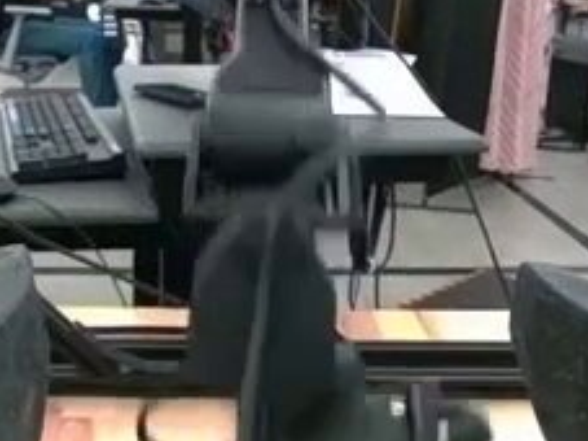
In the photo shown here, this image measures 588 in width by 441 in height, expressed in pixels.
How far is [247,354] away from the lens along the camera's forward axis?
0.32 metres

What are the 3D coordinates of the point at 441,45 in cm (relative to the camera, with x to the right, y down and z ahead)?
(61.5, -74.1, 356.2)

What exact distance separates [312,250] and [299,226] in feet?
0.03

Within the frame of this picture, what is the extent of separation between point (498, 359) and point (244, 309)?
547 millimetres

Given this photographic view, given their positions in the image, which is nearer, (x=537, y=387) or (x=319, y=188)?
(x=537, y=387)

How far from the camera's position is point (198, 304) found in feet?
1.06

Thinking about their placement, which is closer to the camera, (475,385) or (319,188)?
(319,188)

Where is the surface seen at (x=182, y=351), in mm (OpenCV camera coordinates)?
(-106, 122, 792)

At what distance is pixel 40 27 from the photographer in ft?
12.45

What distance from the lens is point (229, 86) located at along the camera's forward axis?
40.9 cm

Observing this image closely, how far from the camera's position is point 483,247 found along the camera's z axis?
3.46 metres

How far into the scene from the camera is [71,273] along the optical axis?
100.4cm

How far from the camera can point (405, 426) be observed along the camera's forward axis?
14.57 inches

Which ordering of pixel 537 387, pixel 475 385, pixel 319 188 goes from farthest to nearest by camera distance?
pixel 475 385 > pixel 319 188 > pixel 537 387

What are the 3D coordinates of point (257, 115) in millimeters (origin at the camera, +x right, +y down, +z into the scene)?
(-18, -50, 399)

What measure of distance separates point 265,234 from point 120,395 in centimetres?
46.4

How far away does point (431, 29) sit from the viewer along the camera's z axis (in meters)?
3.59

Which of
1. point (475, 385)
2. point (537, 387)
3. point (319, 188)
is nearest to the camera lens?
point (537, 387)

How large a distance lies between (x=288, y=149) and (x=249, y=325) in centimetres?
10.7

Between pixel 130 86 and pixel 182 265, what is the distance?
40.3cm

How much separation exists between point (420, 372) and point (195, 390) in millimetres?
208

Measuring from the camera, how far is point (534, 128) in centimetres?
388.1
